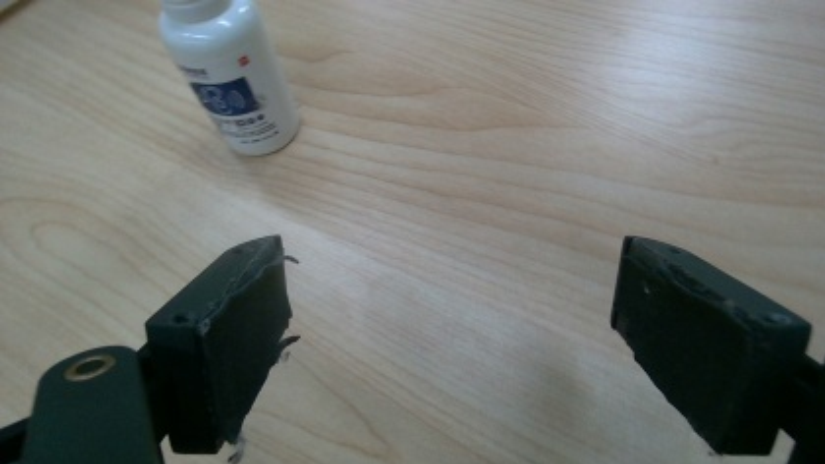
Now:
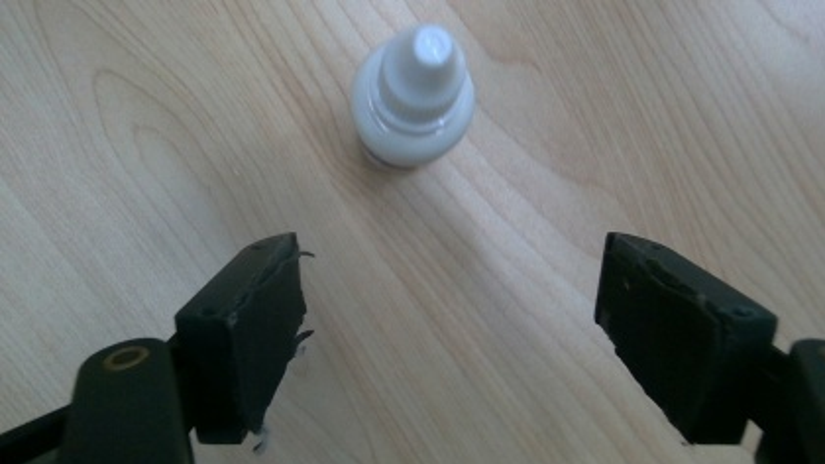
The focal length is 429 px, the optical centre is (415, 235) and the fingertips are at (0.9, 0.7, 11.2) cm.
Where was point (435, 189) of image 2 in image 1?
[310, 150]
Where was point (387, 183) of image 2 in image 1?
[267, 165]
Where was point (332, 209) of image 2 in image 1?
[227, 204]
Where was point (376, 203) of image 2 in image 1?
[264, 183]
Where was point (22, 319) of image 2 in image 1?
out of view
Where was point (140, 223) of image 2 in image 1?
[41, 300]
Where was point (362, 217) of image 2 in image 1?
[257, 198]
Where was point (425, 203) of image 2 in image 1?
[307, 163]
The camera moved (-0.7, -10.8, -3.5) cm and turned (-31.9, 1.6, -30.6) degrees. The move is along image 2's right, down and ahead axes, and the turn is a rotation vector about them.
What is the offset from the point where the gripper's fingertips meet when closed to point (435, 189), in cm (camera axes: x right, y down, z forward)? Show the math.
Match in image 1: (310, 150)
Lens distortion: small
With the camera's turn undone = (310, 150) rotated by (31.9, -1.6, 30.6) degrees = (416, -227)
Shift in y = -227 − 189 = -416 px
Pixels from centre = -227 − 235 = -462 px
Depth = (focal length × move down − pixels from centre × move ahead) ÷ shift = (429 × (-10.8) − (-462) × (-3.5)) ÷ (-416) = (-4633.2 − 1617) ÷ (-416) = -6250.2 ÷ (-416) = 15.0 cm
Right of the camera = (x − centre x) × depth ÷ focal length = (435 − 415) × 15.0 ÷ 429 = 0.7 cm
Down from the camera = (y − centre y) × depth ÷ focal length = (189 − 235) × 15.0 ÷ 429 = -1.6 cm
Offset = (right, down, depth) − fingertips = (0.7, -1.6, 15.0) − (0.9, 0.7, 11.2) = (-0.2, -2.3, 3.8) cm
Between the fingers? no
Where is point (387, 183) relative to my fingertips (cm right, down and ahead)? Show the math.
Match in image 1: (267, 165)
Lens distortion: small
With the camera's turn undone = (267, 165) rotated by (31.9, -1.6, 30.6) degrees = (354, -240)
Shift in y = -240 − 183 = -423 px
Pixels from centre = -240 − 235 = -475 px
Depth = (focal length × move down − pixels from centre × move ahead) ÷ shift = (429 × (-10.8) − (-475) × (-3.5)) ÷ (-423) = (-4633.2 − 1662.5) ÷ (-423) = -6295.7 ÷ (-423) = 14.9 cm
Right of the camera = (x − centre x) × depth ÷ focal length = (387 − 415) × 14.9 ÷ 429 = -1.0 cm
Down from the camera = (y − centre y) × depth ÷ focal length = (183 − 235) × 14.9 ÷ 429 = -1.8 cm
Offset = (right, down, depth) − fingertips = (-1.0, -1.8, 14.9) − (0.9, 0.7, 11.2) = (-1.9, -2.5, 3.7) cm
Between the fingers? no
